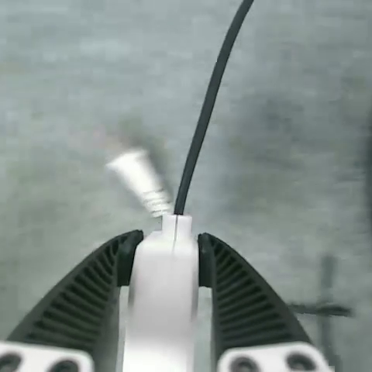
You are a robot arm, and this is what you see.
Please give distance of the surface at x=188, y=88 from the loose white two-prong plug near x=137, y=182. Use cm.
About 6.0 centimetres, straight-line.
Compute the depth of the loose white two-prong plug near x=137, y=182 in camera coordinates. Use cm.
Somewhere near 20.3 centimetres.
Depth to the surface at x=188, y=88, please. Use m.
It's about 0.194 metres away.
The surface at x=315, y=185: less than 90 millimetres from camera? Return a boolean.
false
